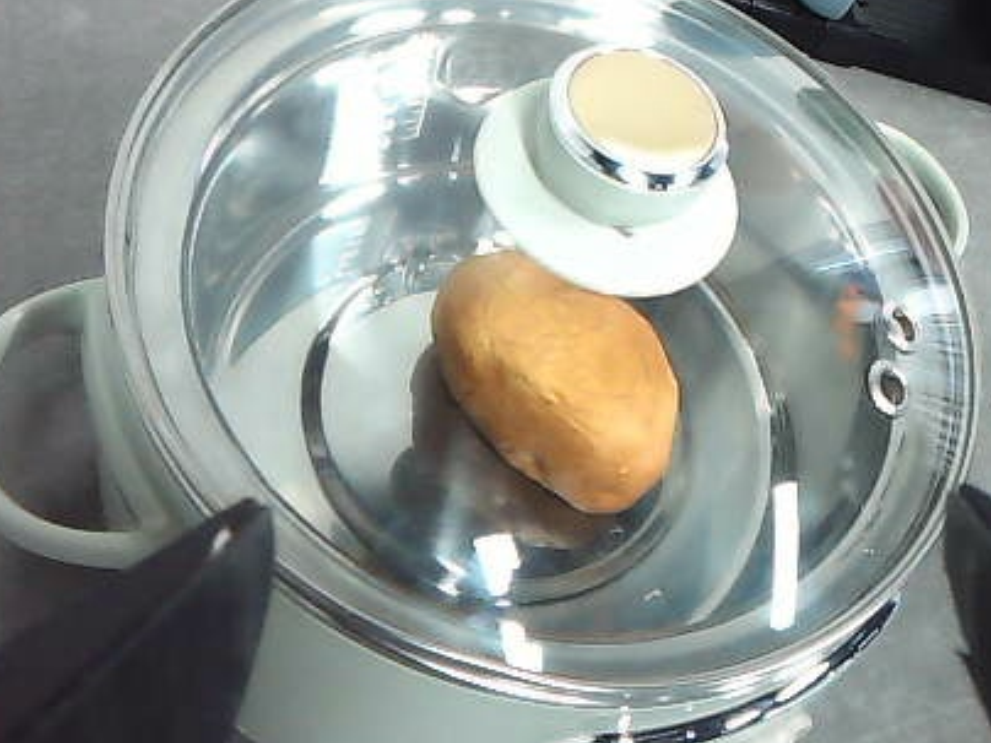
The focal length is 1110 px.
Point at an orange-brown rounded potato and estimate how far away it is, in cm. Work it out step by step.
Pixel: (558, 371)
Edges: (437, 298), (671, 451)
Apparent size = √((671 − 437)² + (451 − 298)²) = 280 px
Actual size ≈ 8.9 cm
Depth = focal length × actual size ÷ apparent size = 1110 × 8.9 ÷ 280 = 35.3 cm
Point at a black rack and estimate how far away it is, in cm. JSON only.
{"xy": [955, 20], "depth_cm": 67.6}
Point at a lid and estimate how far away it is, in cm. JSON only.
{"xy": [295, 204], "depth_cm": 36.1}
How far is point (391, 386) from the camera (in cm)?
38.7
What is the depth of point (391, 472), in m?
0.37
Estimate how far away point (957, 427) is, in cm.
31.4
